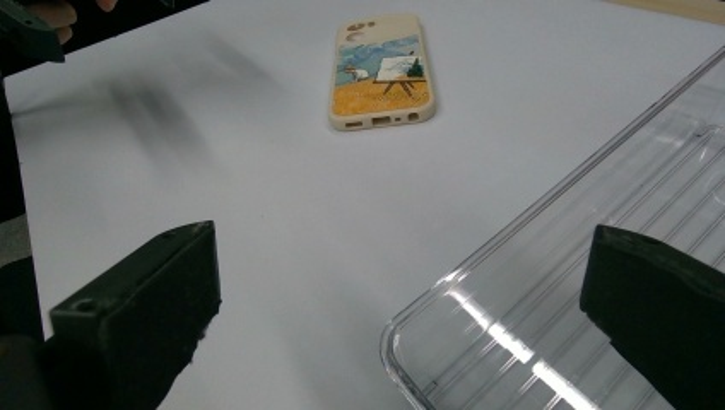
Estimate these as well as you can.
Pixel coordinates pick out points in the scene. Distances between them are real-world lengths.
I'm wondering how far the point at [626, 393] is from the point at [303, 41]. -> 38 centimeters
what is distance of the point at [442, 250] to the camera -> 20 centimeters
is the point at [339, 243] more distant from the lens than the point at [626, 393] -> Yes
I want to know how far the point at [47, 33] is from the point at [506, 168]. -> 28 centimeters
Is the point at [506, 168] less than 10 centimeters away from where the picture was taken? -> No
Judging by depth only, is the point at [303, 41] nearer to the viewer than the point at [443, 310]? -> No
